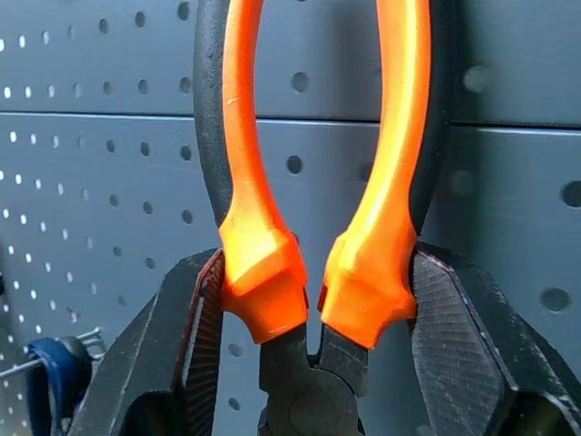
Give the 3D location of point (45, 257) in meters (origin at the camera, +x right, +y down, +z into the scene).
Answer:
(-0.147, 0.024, 0.251)

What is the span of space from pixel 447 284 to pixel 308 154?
0.07m

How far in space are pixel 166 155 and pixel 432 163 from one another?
0.12 meters

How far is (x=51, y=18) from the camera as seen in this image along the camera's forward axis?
206 mm

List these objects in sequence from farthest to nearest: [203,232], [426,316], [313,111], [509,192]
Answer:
1. [203,232]
2. [313,111]
3. [509,192]
4. [426,316]

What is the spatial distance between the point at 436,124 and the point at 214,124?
46 millimetres

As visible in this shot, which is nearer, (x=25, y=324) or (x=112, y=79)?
(x=112, y=79)

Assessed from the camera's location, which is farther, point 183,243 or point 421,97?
point 183,243

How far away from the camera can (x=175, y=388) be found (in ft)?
0.20

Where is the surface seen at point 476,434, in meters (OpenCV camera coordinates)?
(0.028, 0.033, 0.065)

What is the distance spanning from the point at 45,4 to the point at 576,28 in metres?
0.22

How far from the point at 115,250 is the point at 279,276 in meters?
0.15

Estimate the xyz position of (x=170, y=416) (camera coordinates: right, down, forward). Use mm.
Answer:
(-17, 28, 60)

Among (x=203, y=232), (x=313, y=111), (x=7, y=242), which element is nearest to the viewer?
(x=313, y=111)

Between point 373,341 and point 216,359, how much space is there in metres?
0.03

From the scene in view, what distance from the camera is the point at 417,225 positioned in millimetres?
91

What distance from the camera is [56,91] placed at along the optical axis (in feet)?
0.70

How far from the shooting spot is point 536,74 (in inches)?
3.99

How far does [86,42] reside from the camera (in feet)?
0.64

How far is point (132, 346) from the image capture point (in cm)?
6.6

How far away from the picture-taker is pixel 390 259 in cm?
8.6

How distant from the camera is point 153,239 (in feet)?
0.62

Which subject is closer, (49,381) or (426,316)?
(426,316)
